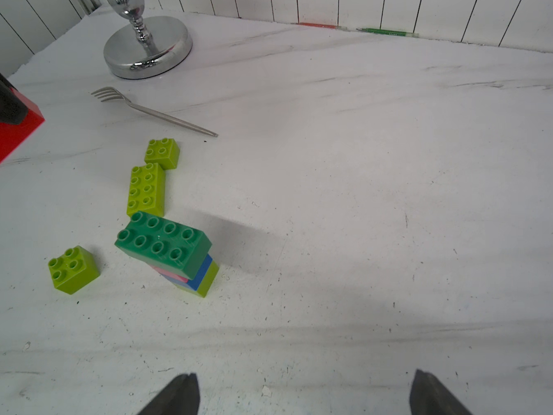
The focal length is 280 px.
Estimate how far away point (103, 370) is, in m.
0.24
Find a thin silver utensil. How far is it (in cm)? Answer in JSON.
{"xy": [107, 93], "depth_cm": 43.7}
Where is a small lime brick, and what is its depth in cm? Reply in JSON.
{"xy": [74, 269], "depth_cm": 26.7}
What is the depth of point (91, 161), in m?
0.37
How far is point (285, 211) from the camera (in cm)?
30.5
